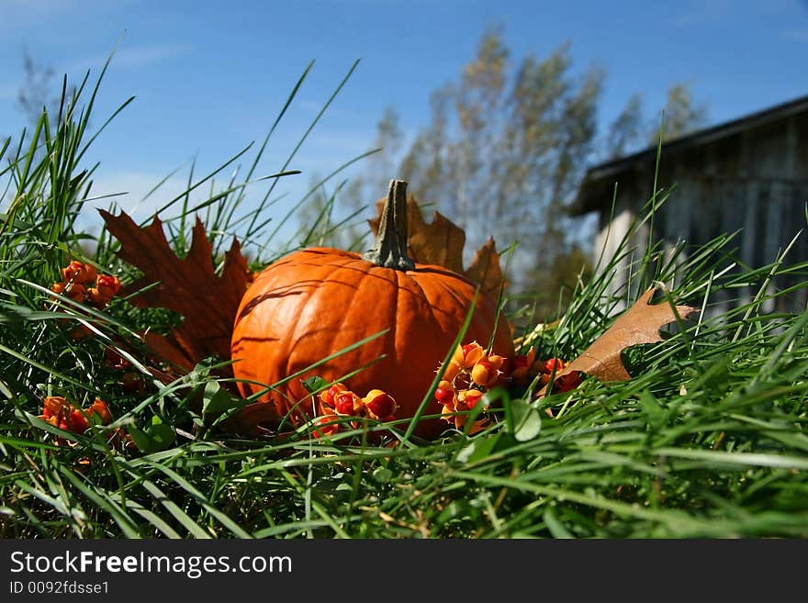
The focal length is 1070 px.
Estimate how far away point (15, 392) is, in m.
0.503
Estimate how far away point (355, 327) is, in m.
0.578
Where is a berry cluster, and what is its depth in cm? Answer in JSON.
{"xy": [467, 382], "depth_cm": 53.3}
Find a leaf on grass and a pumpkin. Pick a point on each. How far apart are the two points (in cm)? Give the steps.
Leaf on grass: at (625, 337), depth ~ 52.1 cm
Pumpkin: at (353, 315), depth ~ 58.1 cm
Gap in the image plane ~ 13.6 cm
Depth gap = 58.1 - 52.1 = 6.0 cm
Straight-line distance = sqrt(gap in the image plane**2 + depth gap**2) = sqrt(13.6**2 + 6.0**2) = 14.9 cm
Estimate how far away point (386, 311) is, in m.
0.582
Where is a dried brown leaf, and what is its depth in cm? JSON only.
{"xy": [184, 288], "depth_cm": 60.9}
